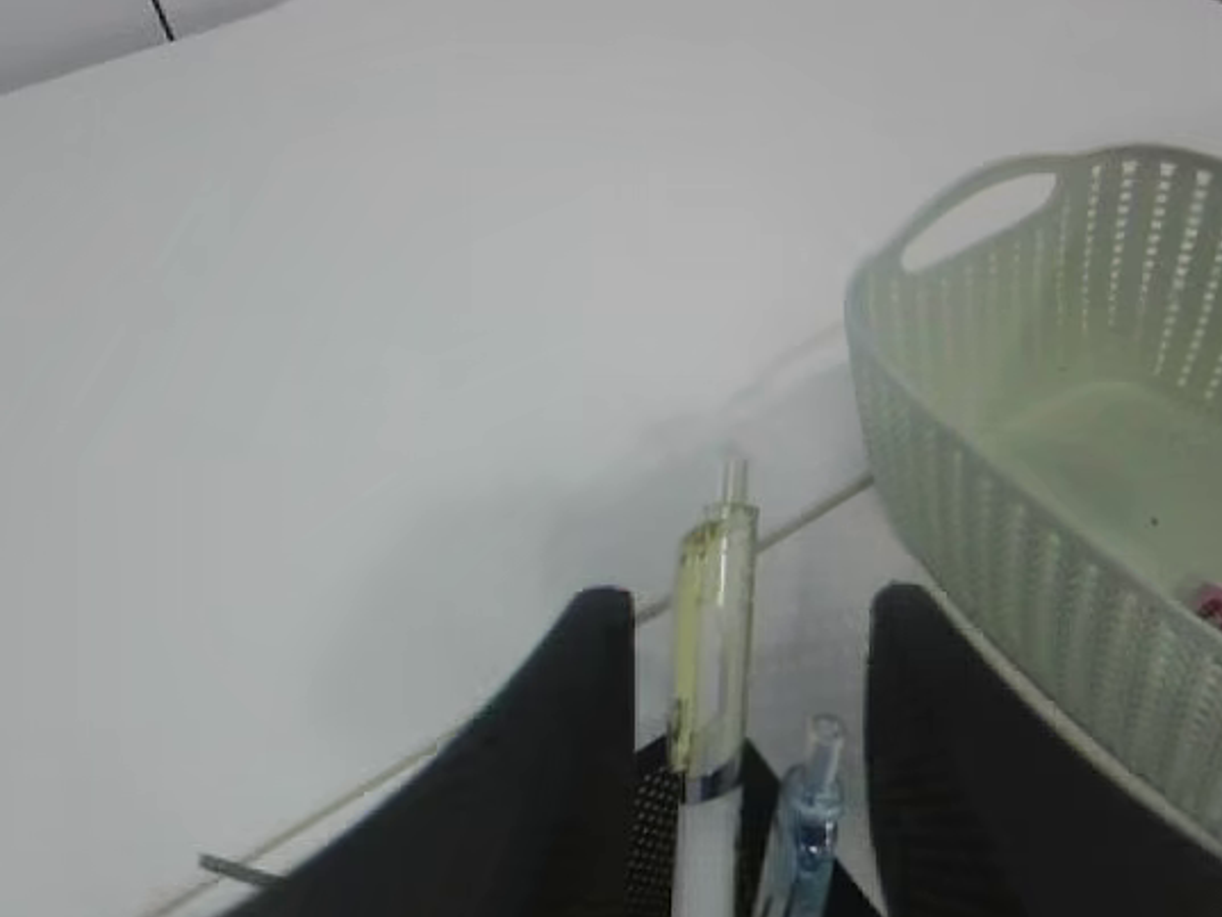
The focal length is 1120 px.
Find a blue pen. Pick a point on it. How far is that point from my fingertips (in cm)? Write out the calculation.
Where the fingertips would meet: pixel (751, 667), depth ≈ 12.0 cm
Blue pen: pixel (802, 797), depth ≈ 19.0 cm
Ahead = object depth − fingertip depth = 19.0 − 12.0 = 7.0 cm
Right of the fingertips ≈ 1.0 cm
Down from the fingertips ≈ 4.0 cm
Distance = √(ahead² + right² + down²) = √(7.0² + 1.0² + 4.0²) = 8.1 cm
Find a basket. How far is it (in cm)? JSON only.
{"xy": [1072, 544], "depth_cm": 26.3}
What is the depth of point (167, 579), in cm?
39.1
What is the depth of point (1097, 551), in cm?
25.6
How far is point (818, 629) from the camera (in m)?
0.357
